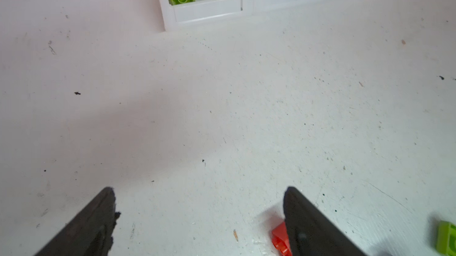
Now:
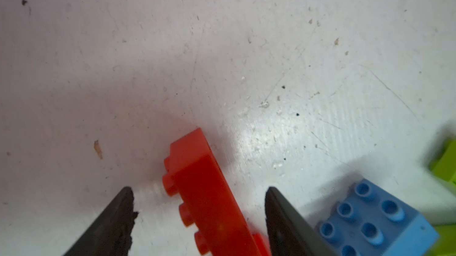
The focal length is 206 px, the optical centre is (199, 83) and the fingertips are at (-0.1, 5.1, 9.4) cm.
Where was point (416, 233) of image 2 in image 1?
out of view
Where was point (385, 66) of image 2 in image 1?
[376, 179]
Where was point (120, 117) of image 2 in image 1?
[245, 215]
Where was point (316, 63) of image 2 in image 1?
[337, 180]
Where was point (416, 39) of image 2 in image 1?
[387, 163]
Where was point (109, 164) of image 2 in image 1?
[241, 244]
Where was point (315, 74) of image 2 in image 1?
[338, 186]
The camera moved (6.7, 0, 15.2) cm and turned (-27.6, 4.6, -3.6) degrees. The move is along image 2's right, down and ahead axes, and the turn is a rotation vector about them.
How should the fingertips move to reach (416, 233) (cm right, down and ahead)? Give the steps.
Match in image 1: out of view, so can't triangulate
Depth ≈ 10.5 cm
Right of the camera ≈ 11.1 cm
Down from the camera ≈ 7.2 cm
From the fingertips = (right, down, depth) − fingertips = (11.1, 7.2, 10.5) − (-0.1, 5.1, 9.4) = (11.2, 2.1, 1.1) cm
Between the fingers? no
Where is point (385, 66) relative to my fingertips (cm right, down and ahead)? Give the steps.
Match in image 1: (376, 179)
Lens distortion: small
With the camera's turn undone = (376, 179) rotated by (27.6, -4.6, 3.6) degrees = (331, 80)
Parallax in x = 331 − 385 = -54 px
Pixels from centre = 331 − 199 = 132 px
Depth = (focal length × move right − pixels from centre × move ahead) / parallax = (206 × 6.7 − 132 × 15.2) / (-54) = (1380.2 − 2006.4) / (-54) = -626.2 / (-54) = 11.6 cm
Right of the camera = (x − centre x) × depth / focal length = (385 − 199) × 11.6 / 206 = 10.5 cm
Down from the camera = (y − centre y) × depth / focal length = (66 − 83) × 11.6 / 206 = -1.0 cm
From the fingertips = (right, down, depth) − fingertips = (10.5, -1.0, 11.6) − (-0.1, 5.1, 9.4) = (10.6, -6.1, 2.2) cm
Between the fingers? no
